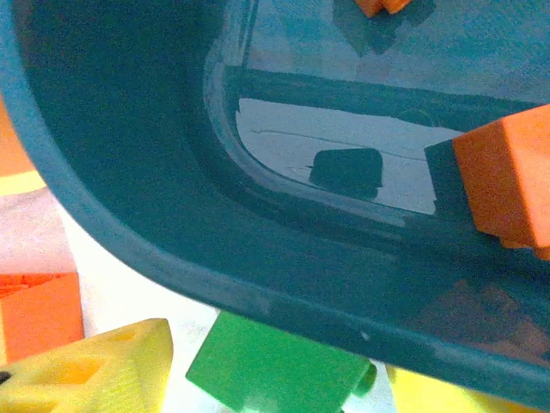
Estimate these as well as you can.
If this photo were printed on thin paper and viewed through the back against a light, would the green brick at (275, 370) appear to the left or right of the orange brick at (507, 180)?

Right.

From the camera, which is not to the right of the other, the green brick at (275, 370) or the orange brick at (507, 180)?

The green brick.

